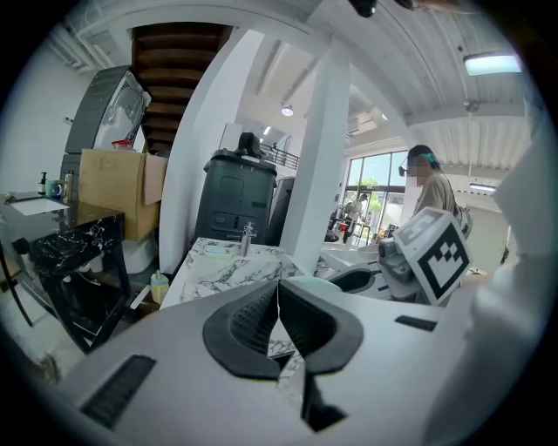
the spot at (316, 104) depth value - 779 mm.
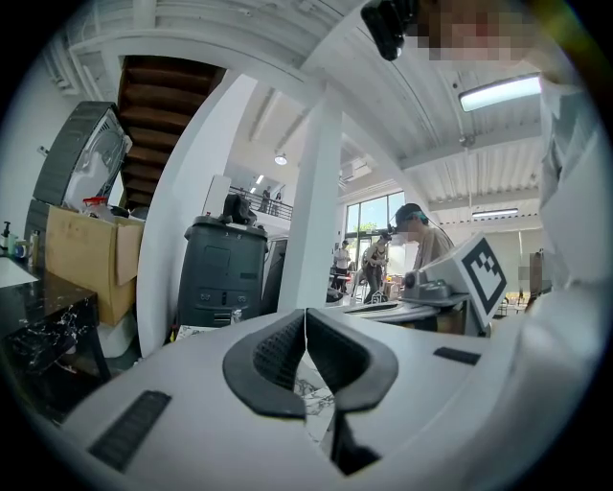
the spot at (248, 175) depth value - 5529 mm.
